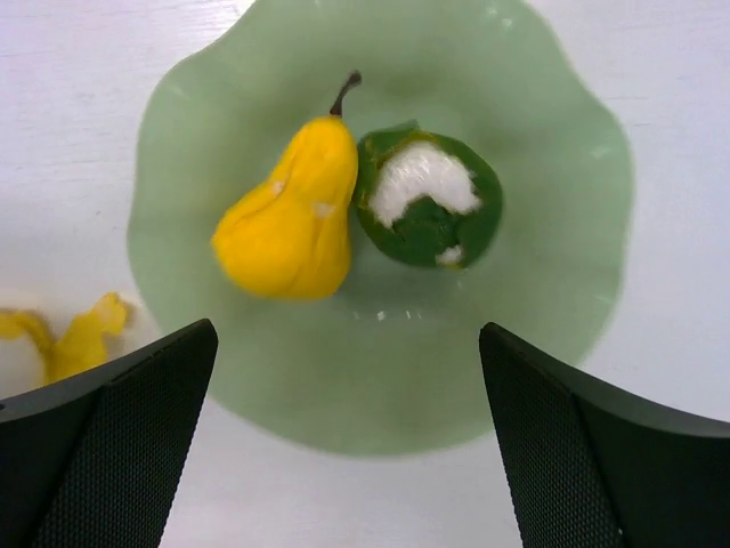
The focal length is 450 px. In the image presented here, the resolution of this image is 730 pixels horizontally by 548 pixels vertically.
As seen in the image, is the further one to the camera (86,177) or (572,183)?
(86,177)

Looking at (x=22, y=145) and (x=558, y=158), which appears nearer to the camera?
(x=558, y=158)

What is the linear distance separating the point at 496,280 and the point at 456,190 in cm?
7.8

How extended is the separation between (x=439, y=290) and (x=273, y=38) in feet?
0.524

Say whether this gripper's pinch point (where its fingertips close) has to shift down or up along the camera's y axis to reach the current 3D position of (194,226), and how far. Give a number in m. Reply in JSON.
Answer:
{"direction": "up", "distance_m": 0.044}

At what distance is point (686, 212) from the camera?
25.5 centimetres

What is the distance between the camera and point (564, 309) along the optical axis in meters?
0.227

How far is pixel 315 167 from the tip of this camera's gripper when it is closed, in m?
0.080

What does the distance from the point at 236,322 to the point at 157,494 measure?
139 mm

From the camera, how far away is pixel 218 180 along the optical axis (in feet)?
0.732

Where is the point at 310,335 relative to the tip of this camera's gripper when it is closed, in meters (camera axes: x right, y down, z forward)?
(-0.026, 0.015, 0.115)

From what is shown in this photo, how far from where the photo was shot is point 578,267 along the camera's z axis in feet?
0.702

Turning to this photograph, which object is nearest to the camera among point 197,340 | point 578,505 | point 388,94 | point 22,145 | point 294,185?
point 578,505

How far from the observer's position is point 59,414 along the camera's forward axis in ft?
0.249

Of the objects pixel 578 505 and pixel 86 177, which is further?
pixel 86 177

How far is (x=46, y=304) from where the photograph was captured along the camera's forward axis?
285mm

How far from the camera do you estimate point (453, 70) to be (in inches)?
7.78

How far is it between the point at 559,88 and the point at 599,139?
0.028m

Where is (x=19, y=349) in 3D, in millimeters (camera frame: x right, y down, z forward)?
(-220, 44, 281)

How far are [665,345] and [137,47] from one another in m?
0.357

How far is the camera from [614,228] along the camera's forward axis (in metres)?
0.197

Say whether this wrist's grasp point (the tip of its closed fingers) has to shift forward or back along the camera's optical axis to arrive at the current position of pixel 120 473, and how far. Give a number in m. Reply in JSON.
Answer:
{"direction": "back", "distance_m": 0.055}

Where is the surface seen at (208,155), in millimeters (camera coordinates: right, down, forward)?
(-75, -60, 213)

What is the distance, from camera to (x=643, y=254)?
0.264 meters

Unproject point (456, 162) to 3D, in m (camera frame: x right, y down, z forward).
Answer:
(0.040, -0.052, 0.196)

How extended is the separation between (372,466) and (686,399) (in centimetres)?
21.9

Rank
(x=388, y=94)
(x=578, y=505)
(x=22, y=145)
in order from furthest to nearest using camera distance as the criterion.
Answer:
(x=22, y=145) → (x=388, y=94) → (x=578, y=505)
